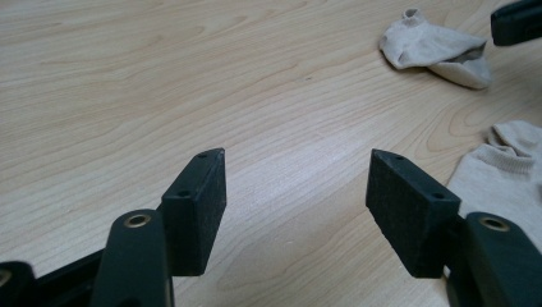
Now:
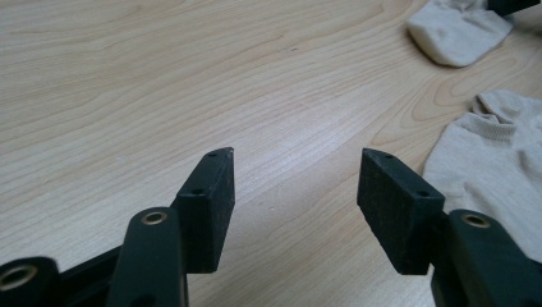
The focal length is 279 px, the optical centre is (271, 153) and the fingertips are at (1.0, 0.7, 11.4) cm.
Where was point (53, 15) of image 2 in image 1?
[80, 46]
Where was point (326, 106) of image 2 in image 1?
[340, 136]
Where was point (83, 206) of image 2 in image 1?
[104, 237]
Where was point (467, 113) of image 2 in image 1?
[483, 144]
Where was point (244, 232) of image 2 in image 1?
[261, 265]
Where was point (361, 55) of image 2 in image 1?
[374, 84]
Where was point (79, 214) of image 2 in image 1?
[100, 245]
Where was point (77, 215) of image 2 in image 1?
[98, 246]
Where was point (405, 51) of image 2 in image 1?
[418, 80]
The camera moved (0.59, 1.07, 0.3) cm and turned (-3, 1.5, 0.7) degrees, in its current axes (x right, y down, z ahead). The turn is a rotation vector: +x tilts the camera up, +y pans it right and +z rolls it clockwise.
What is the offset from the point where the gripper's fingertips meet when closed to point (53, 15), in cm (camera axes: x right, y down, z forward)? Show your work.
Same point in image 1: (80, 46)
Lens distortion: small
Corrected for the turn = (80, 46) rotated by (3, -1.5, -0.7) degrees = (63, 29)
Disparity in y = 29 - 15 = 14 px
Pixels from centre = 29 - 153 = -124 px
Depth = (focal length · move down - pixels from centre · move ahead) / disparity = (279 · 1.07 - (-124) · 0.3) / 14 = (298.53 - (-37.2)) / 14 = 335.73 / 14 = 24.0 cm
Right of the camera ≈ -19.0 cm
Down from the camera ≈ -12.0 cm
Offset = (right, down, depth) - fingertips = (-19.0, -12.0, 24.0) - (1.0, 0.7, 11.4) = (-20.0, -12.7, 12.6) cm
Is that point where the fingertips would close? no
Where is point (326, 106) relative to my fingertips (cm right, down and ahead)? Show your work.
Same point in image 1: (340, 136)
Lens distortion: small
Corrected for the turn = (340, 136) rotated by (3, -1.5, -0.7) degrees = (332, 121)
Disparity in y = 121 - 106 = 15 px
Pixels from centre = 121 - 153 = -32 px
Depth = (focal length · move down - pixels from centre · move ahead) / disparity = (279 · 1.07 - (-32) · 0.3) / 15 = (298.53 - (-9.6)) / 15 = 308.13 / 15 = 20.5 cm
Right of the camera = (x - centre x) · depth / focal length = (326 - 271) · 20.5 / 279 = 4.0 cm
Down from the camera = (y - centre y) · depth / focal length = (106 - 153) · 20.5 / 279 = -3.5 cm
Offset = (right, down, depth) - fingertips = (4.0, -3.5, 20.5) - (1.0, 0.7, 11.4) = (3.0, -4.2, 9.1) cm
Is that point where the fingertips would close? no
